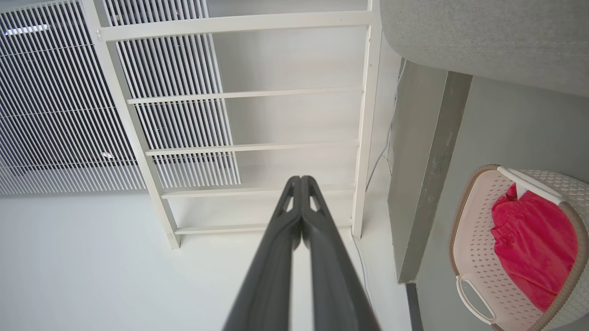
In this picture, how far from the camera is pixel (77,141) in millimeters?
978

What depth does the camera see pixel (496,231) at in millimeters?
458

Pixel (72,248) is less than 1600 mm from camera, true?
Yes

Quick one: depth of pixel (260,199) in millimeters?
1079

